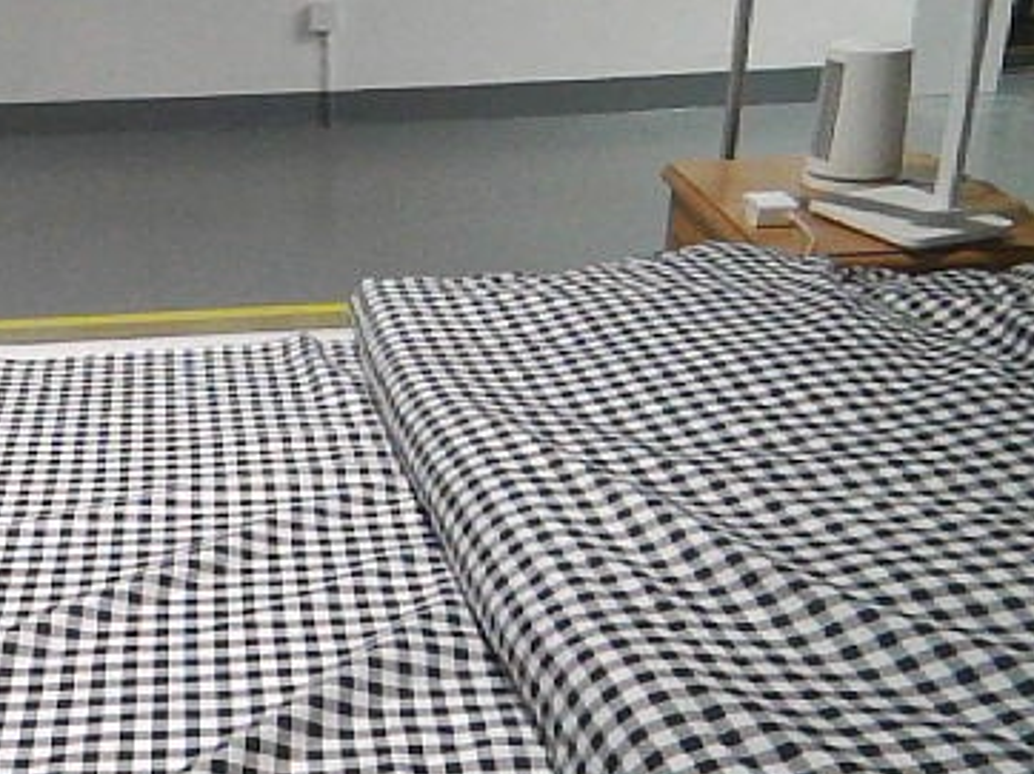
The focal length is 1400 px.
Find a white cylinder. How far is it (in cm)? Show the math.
Position in the image: (858, 144)
Opposite edges: (853, 181), (867, 42)
Apparent size = sqrt((867 - 853)^2 + (181 - 42)^2) = 140 px
True size: about 17.9 cm
Distance from the camera = focal length * true size / apparent size = 1400 * 17.9 / 140 = 179.0 cm
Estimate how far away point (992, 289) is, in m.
1.462
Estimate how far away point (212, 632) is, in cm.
98.6
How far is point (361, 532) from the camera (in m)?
1.113
